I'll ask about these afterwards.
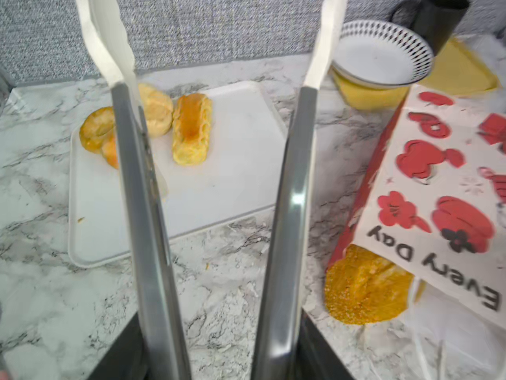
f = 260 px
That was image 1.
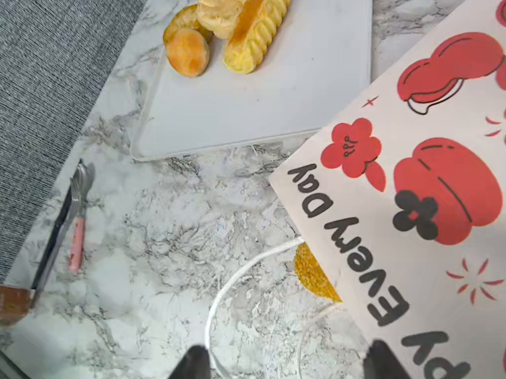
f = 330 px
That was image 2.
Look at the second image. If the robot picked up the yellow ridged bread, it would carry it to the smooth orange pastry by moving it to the left in the frame.
